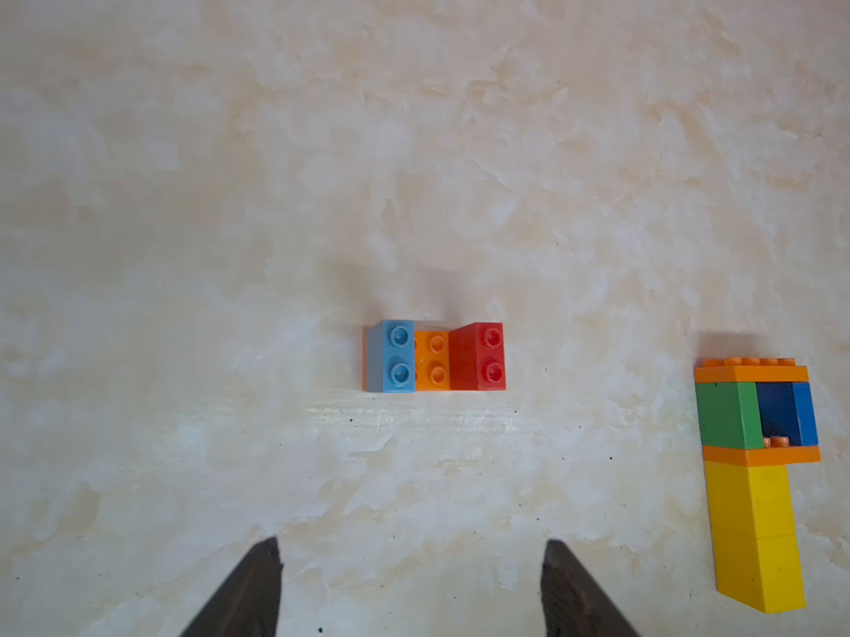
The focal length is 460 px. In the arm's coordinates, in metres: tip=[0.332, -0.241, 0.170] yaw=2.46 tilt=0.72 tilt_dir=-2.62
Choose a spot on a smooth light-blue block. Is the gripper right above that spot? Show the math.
Smooth light-blue block: at (389, 339)
Spot straight below the gripper: (320, 460)
Offset right in the picture ≈ 0.024 m
Offset up in the picture ≈ 0.056 m
Picture right, in the arm's axes = (cos(yaw), sin(yaw)) = (cos(2.46), sin(2.46)) = (-0.777, 0.630)
Picture up, in the arm's axes = (-sin(yaw), cos(yaw)) = (-0.630, -0.777)
Move = offset right × picture right + offset up × picture up = 0.024 × (-0.777, 0.630) + 0.056 × (-0.630, -0.777) = (-0.054, -0.028) m
New position = tip + move = (0.332, -0.241) + (-0.054, -0.028) = (0.278, -0.269) m
Distance to move = √((-0.054)² + (-0.028)²) = 0.061 m
Lined up (within 0.02 m)? 0.061 ≥ 0.02, so no
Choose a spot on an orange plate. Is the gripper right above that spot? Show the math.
Orange plate: at (762, 457)
Spot straight below the gripper: (320, 460)
Offset right in the picture ≈ 0.268 m
Offset up in the picture ≈ -0.004 m
Picture right, in the arm's axes = (cos(yaw), sin(yaw)) = (cos(2.46), sin(2.46)) = (-0.777, 0.630)
Picture up, in the arm's axes = (-sin(yaw), cos(yaw)) = (-0.630, -0.777)
Move = offset right × picture right + offset up × picture up = 0.268 × (-0.777, 0.630) + (-0.004) × (-0.630, -0.777) = (-0.206, 0.172) m
New position = tip + move = (0.332, -0.241) + (-0.206, 0.172) = (0.126, -0.069) m
Distance to move = √((-0.206)² + 0.172²) = 0.268 m
Lined up (within 0.02 m)? 0.268 ≥ 0.02, so no
